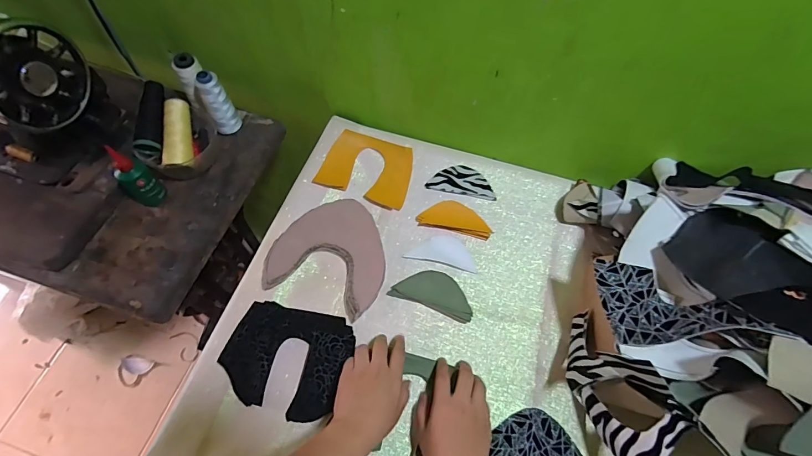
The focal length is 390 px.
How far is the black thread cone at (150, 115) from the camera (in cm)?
60.7
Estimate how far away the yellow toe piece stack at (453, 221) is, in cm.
61.1
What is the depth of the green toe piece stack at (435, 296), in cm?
55.8
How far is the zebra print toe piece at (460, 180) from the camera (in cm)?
65.4
